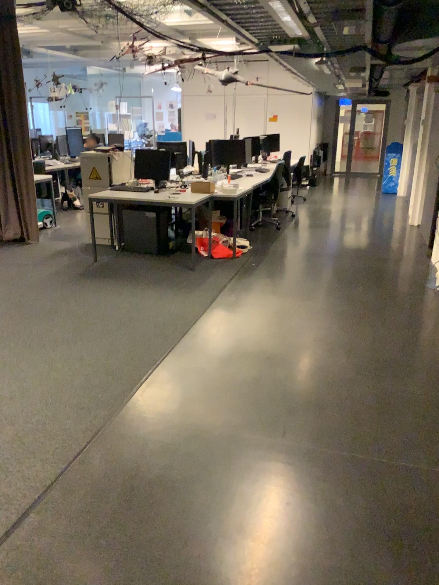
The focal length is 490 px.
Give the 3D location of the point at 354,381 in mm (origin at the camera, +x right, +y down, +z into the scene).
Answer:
(816, 574, 2918)

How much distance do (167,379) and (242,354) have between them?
59 cm

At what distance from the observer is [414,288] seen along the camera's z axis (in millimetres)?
4488

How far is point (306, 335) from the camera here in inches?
140

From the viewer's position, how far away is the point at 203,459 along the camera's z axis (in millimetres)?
2246

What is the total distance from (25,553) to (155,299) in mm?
2636

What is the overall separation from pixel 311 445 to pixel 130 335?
64.7 inches

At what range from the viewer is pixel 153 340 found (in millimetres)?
3447

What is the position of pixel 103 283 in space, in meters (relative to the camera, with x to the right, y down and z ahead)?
(-1.11, -0.03, 4.65)

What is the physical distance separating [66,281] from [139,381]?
2.15 meters

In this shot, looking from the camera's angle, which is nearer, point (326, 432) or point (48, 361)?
point (326, 432)

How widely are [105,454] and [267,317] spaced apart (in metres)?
1.94

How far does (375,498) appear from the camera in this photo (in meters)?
2.01

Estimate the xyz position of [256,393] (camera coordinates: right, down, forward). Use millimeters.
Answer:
(217, 618, 2805)

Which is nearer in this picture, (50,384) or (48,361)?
(50,384)

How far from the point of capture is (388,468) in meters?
2.18

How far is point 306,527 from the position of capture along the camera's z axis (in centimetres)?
186

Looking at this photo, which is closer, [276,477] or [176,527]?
[176,527]

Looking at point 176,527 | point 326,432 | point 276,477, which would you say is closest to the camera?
point 176,527

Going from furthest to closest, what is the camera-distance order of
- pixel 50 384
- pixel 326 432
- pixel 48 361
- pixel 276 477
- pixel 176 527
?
pixel 48 361
pixel 50 384
pixel 326 432
pixel 276 477
pixel 176 527

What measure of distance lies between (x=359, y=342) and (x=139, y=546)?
85.4 inches

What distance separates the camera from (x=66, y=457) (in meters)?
2.24

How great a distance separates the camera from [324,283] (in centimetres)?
470
